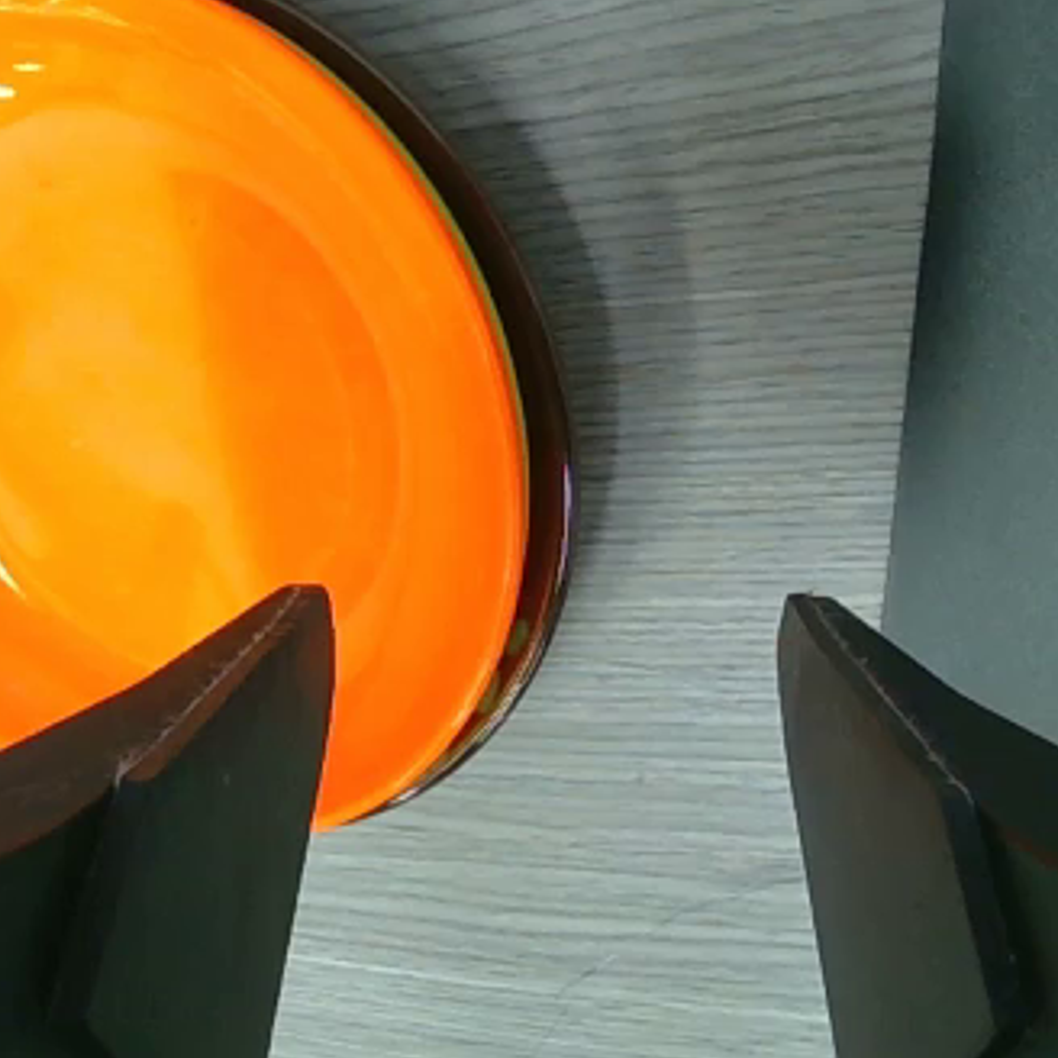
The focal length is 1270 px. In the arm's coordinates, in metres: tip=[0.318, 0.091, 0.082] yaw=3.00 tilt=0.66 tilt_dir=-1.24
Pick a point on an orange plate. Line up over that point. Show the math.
Orange plate: at (127, 333)
Spot straight below the gripper: (688, 462)
Gap right in the image ~ -0.096 m
Gap up in the image ~ 0.018 m
Image right, in the arm's axes = (cos(yaw), sin(yaw)) = (cos(3.00), sin(3.00)) = (-0.990, 0.141)
Image up, in the arm's axes = (-sin(yaw), cos(yaw)) = (-0.141, -0.990)
Move = gap right * image right + gap up * image up = -0.096 * (-0.990, 0.141) + 0.018 * (-0.141, -0.990) = (0.093, -0.031) m
Goal = tip + move = (0.318, 0.091) + (0.093, -0.031) = (0.411, 0.060) m
Length of the move = sqrt(0.093**2 + (-0.031)**2) = 0.098 m
Lined up to begin with (within 0.02 m)? 0.098 >= 0.02, so no
